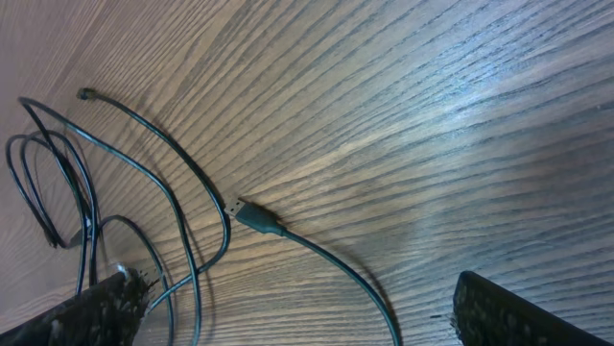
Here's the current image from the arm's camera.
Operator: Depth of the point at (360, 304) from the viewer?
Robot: 188 mm, roughly.
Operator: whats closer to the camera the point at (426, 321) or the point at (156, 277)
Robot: The point at (426, 321) is the nearer one.
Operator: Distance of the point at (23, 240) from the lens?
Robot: 476 mm from the camera.
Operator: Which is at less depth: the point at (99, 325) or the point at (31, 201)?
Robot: The point at (99, 325), it seems.
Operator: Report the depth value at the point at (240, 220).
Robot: The depth is 219 mm.
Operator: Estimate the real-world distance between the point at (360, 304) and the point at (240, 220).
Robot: Somewhere around 97 mm.
